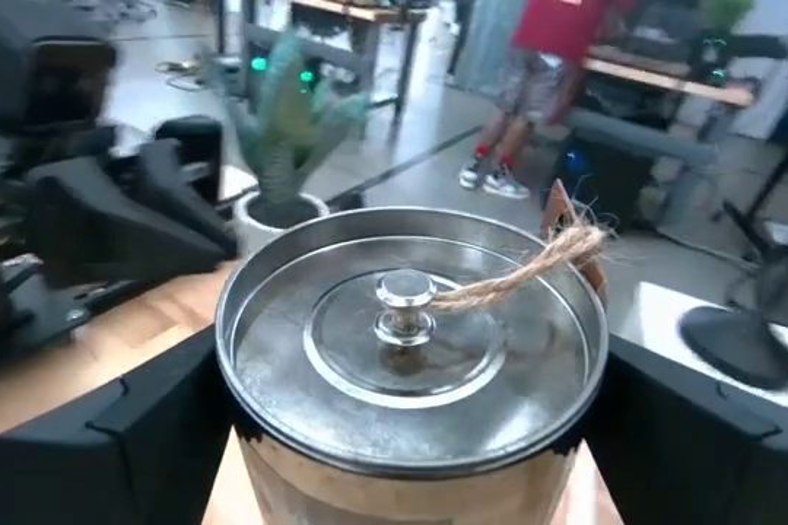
Work out how far the plant located at (304, 123) is from the camera's viewpoint.
Answer:
Around 40.5 cm.
Determine whether the silver can is within 1 cm of the end-effector fingertips. Answer yes or no.
Answer:
No
In the tool frame, what's the up-or-down component of the offset to the plant located at (304, 123) from the tool axis?
Answer:
About 2.3 cm up.
so is the plant located at (304, 123) left of the tool tip or what
Answer yes or no.
Answer:
Yes
